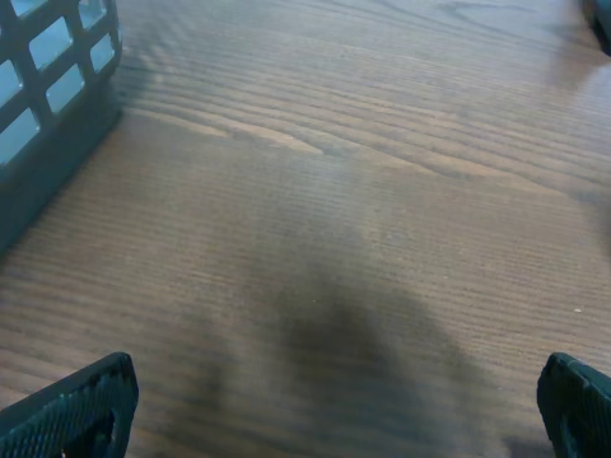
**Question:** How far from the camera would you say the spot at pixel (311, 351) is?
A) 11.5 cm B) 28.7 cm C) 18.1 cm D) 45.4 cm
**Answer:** C

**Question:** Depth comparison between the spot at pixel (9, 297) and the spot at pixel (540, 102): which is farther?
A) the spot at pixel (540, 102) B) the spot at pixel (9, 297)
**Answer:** A

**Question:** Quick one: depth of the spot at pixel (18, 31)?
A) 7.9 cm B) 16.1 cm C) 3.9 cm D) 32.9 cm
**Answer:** B

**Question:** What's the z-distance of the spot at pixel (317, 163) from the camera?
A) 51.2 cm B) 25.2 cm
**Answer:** B

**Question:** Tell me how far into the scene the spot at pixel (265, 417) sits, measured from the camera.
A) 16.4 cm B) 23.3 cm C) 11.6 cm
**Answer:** A

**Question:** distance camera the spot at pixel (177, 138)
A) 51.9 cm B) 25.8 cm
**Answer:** B

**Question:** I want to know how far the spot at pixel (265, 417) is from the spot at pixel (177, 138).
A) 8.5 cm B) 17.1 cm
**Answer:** B

